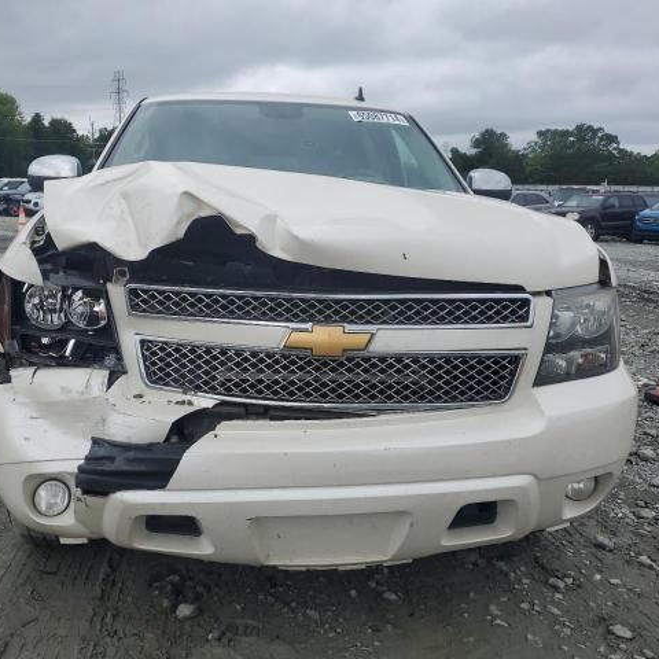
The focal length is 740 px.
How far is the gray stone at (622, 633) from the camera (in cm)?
237.8
